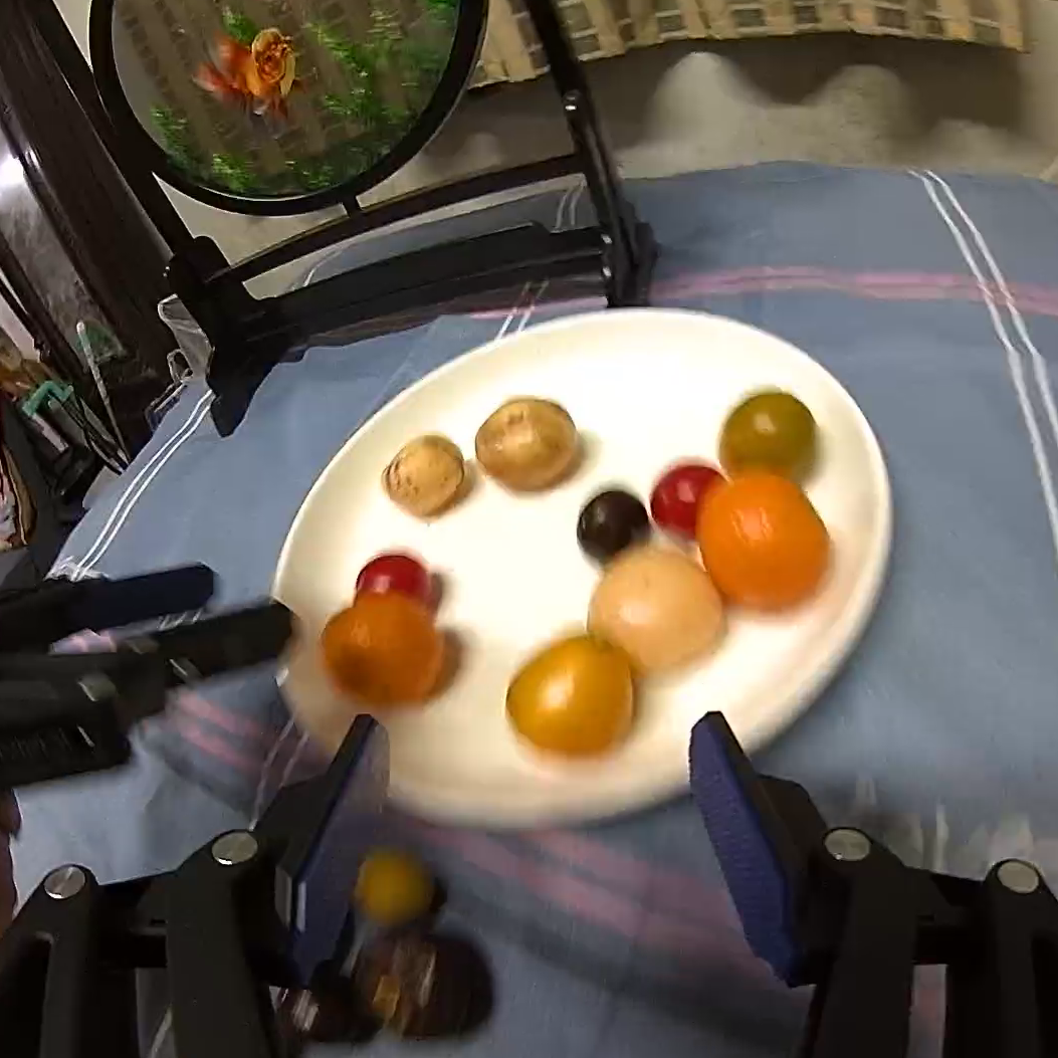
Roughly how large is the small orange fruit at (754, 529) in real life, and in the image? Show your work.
Real span ~ 4.5 cm
Opposite edges: (727, 481), (797, 603)
Apparent span = sqrt((797 - 727)**2 + (603 - 481)**2) = 141 px
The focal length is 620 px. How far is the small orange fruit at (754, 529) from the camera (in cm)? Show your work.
Distance from the camera = focal length * real span / apparent span = 620 * 4.5 / 141 = 19.8 cm
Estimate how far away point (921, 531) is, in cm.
20.1
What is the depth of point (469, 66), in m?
0.264
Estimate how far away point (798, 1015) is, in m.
0.129
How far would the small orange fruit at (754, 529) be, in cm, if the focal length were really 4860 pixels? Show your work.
Distance from the camera = focal length * real span / apparent span = 4860 * 4.5 / 141 = 155.1 cm
